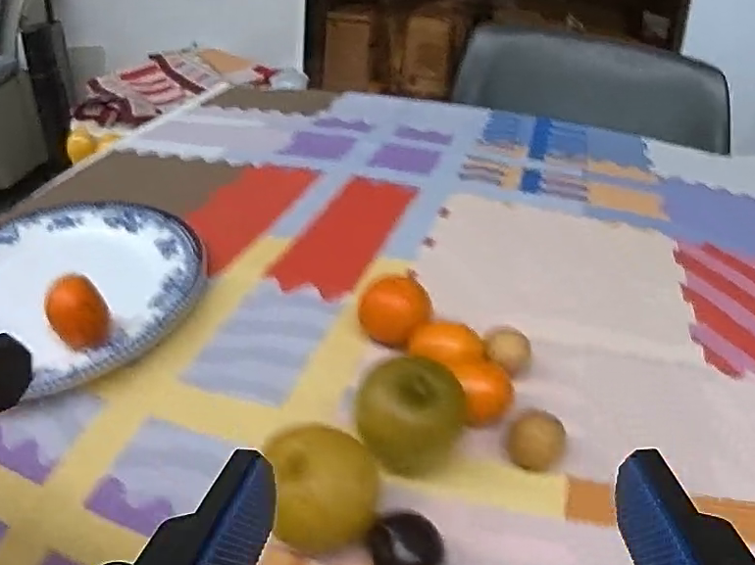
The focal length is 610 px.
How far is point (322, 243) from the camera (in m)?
0.417
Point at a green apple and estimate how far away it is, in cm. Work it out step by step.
Pixel: (412, 400)
Edge pixels: (371, 369), (449, 452)
Apparent size = sqrt((449 - 371)**2 + (452 - 369)**2) = 114 px
Real size ~ 4.7 cm
Distance from the camera = focal length * real size / apparent size = 610 * 4.7 / 114 = 25.1 cm
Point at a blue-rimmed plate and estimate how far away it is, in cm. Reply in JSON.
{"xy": [144, 258], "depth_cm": 36.9}
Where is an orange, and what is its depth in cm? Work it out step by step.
Pixel: (395, 303)
Edge pixels: (366, 334), (418, 283)
Apparent size = sqrt((418 - 366)**2 + (334 - 283)**2) = 73 px
Real size ~ 3.9 cm
Distance from the camera = focal length * real size / apparent size = 610 * 3.9 / 73 = 32.6 cm
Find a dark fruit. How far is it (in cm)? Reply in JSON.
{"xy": [406, 545], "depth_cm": 20.3}
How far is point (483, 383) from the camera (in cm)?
27.7
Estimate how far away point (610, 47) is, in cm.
73.5
